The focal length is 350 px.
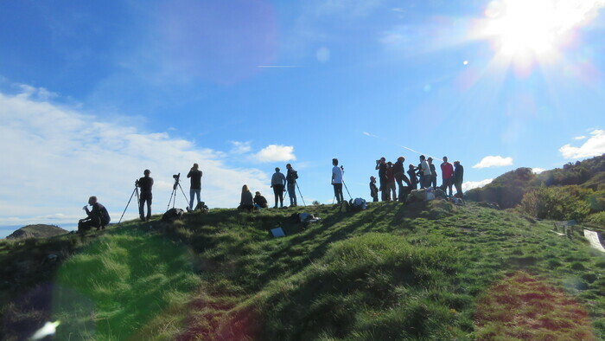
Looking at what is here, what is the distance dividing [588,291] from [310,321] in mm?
4770

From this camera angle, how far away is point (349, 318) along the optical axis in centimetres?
611

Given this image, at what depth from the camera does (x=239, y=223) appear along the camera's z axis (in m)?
14.8

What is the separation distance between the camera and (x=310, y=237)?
12.6 metres

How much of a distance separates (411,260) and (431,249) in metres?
0.74

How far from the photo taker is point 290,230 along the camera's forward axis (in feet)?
46.8

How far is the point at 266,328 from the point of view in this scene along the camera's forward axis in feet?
22.5

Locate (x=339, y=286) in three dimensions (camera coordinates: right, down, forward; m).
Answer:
(0.78, 2.44, 7.31)

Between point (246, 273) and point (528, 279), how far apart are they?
22.7ft

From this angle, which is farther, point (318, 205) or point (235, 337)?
point (318, 205)

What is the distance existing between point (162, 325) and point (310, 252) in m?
4.63

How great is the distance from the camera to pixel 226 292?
29.6 feet

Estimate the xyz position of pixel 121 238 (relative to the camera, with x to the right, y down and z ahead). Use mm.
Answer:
(-6270, 2350, 11961)

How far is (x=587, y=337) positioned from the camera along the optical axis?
436 cm

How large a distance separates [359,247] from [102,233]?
34.2 feet

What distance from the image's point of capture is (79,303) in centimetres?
869

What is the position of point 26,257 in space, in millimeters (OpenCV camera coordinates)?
(-9069, 2853, 11344)

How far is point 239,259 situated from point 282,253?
1.37 m

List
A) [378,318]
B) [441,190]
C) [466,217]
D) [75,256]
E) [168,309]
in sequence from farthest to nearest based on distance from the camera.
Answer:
[441,190] → [466,217] → [75,256] → [168,309] → [378,318]

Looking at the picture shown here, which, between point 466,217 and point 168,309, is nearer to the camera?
point 168,309

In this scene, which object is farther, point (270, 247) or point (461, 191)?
point (461, 191)

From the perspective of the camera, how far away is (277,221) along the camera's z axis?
15477mm

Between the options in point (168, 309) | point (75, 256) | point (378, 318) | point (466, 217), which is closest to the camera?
point (378, 318)
